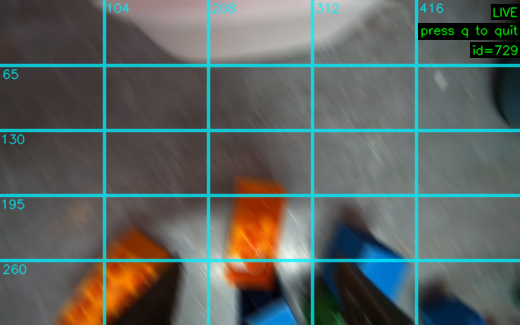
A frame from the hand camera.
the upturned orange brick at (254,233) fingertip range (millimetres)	29
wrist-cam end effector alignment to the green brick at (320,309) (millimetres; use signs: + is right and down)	47, 65
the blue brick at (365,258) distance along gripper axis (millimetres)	13
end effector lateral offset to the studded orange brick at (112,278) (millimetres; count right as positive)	-84
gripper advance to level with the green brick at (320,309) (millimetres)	13
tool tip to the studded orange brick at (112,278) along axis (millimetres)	6
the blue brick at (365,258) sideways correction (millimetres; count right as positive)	67
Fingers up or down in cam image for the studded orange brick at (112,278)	down
